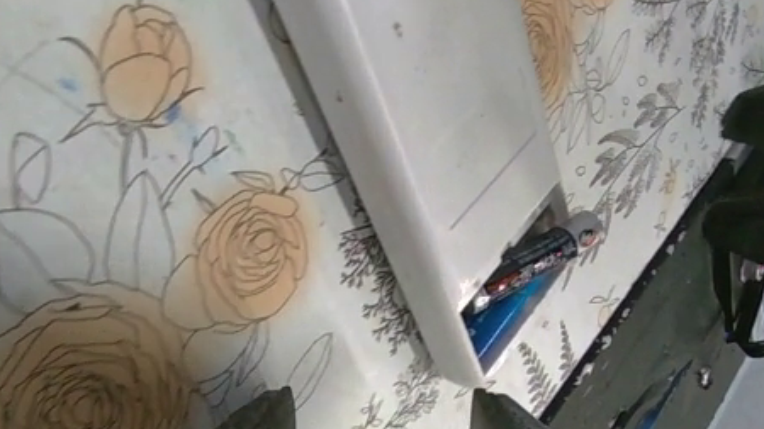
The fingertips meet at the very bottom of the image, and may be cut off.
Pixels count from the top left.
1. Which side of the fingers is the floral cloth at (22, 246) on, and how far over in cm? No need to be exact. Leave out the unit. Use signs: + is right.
-5
